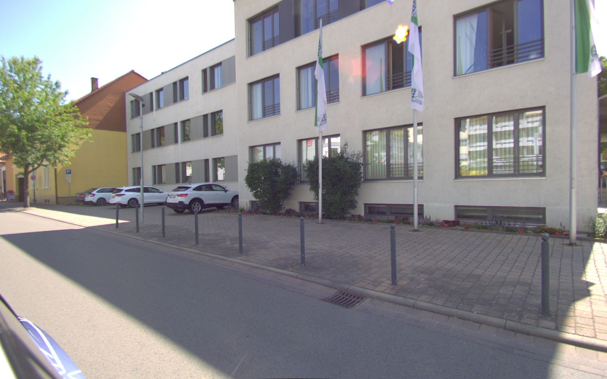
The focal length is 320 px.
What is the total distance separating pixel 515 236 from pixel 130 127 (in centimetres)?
3347

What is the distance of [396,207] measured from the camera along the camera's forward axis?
492 inches

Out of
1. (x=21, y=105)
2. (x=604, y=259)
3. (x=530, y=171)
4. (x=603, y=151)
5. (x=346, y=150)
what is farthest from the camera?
(x=21, y=105)

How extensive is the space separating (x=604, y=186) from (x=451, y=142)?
12.6ft

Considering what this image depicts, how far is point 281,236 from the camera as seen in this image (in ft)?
29.4

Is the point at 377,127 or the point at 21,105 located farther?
the point at 21,105

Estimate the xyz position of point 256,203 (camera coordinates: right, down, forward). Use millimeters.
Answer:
(-2267, 782, 17075)

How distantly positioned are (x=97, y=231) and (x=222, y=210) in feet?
25.8

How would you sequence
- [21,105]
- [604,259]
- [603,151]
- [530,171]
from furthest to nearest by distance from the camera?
[21,105] > [530,171] > [603,151] > [604,259]

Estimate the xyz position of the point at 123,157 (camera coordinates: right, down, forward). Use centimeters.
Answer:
(-1789, -304, 3218)

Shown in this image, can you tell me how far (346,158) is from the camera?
11791 millimetres

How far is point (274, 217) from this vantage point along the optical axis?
13359 mm

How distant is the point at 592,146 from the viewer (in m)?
8.13

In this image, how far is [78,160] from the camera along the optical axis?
29.2 metres

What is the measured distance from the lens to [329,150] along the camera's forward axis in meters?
13.6

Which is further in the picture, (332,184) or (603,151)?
(332,184)

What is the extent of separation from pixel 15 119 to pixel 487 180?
31.5 meters

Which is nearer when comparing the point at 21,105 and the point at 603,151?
the point at 603,151

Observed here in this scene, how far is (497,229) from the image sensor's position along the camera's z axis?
842 centimetres

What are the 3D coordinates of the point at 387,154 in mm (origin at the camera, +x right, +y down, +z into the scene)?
(3341, -1238, 11902)

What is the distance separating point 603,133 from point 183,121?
24620mm

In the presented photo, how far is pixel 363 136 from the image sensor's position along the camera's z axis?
12.4 meters

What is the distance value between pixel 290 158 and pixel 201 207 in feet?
18.1
